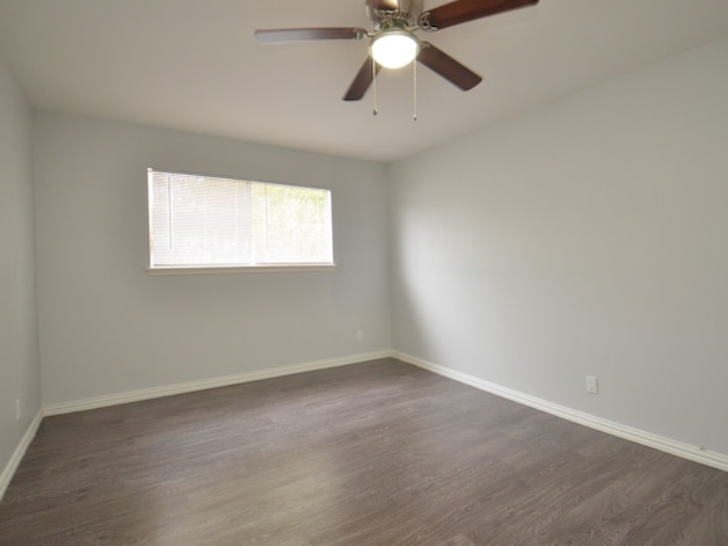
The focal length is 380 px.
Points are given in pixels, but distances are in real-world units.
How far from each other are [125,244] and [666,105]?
4.18 meters

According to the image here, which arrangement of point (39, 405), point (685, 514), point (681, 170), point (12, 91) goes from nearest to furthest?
point (685, 514) < point (681, 170) < point (12, 91) < point (39, 405)

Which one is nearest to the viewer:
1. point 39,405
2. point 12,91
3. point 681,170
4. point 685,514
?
point 685,514

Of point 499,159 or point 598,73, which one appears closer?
point 598,73

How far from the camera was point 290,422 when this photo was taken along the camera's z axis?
293 centimetres

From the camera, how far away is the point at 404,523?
5.69ft

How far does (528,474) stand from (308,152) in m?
3.62

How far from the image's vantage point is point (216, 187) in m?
3.83

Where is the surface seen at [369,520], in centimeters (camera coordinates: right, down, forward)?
(3, 115, 177)

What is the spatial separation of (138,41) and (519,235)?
2.89 m

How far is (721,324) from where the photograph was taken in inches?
80.3

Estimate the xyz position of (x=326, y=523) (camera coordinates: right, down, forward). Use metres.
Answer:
(-0.17, 1.15, 1.77)

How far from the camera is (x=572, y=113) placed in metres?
2.73

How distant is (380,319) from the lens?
475cm

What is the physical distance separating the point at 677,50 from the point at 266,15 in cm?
233

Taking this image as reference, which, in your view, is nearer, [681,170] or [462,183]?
[681,170]

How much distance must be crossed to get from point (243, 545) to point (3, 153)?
8.26 feet

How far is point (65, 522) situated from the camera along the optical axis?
1.88 m

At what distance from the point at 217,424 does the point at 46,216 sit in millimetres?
2146

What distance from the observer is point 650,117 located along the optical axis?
2.31 m

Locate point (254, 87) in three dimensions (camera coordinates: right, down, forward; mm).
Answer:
(-751, -1287, 2713)

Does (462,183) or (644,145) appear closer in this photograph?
(644,145)

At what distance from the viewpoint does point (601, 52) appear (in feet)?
7.16
